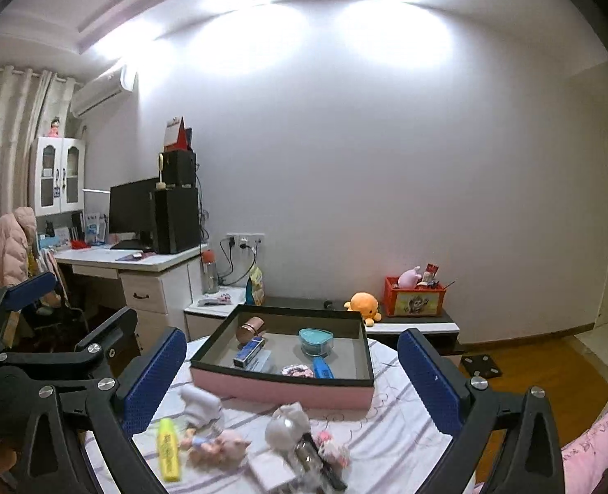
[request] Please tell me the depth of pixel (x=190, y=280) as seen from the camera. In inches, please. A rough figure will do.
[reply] 53 in
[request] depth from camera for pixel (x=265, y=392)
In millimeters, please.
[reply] 323 mm
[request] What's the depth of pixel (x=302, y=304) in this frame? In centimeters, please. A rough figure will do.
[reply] 146 cm
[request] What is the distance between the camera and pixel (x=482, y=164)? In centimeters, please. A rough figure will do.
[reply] 126 cm
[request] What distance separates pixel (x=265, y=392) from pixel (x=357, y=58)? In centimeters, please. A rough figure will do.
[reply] 172 cm
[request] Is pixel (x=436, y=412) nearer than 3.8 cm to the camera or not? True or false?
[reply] false
